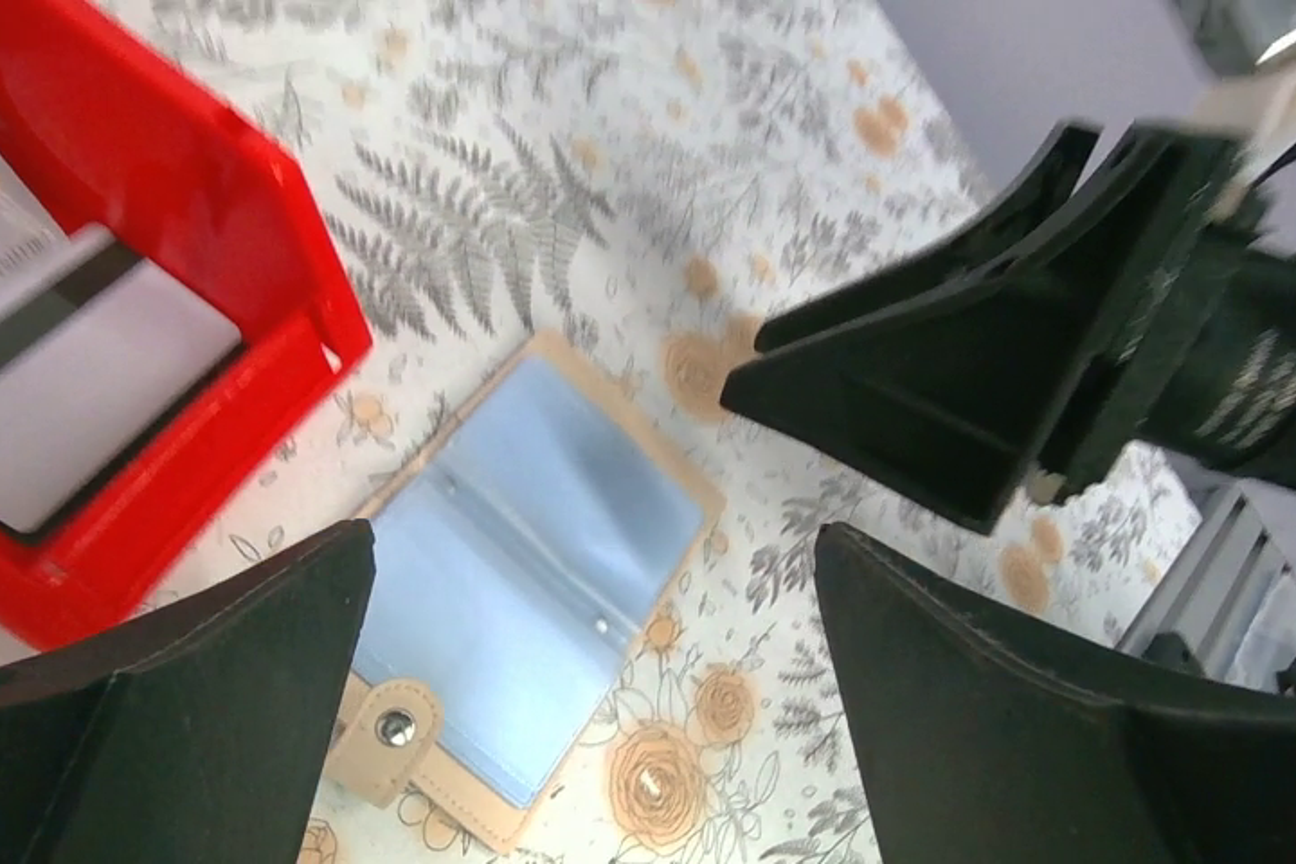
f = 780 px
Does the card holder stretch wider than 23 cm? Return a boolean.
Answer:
false
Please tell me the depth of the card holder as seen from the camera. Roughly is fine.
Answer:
29 cm
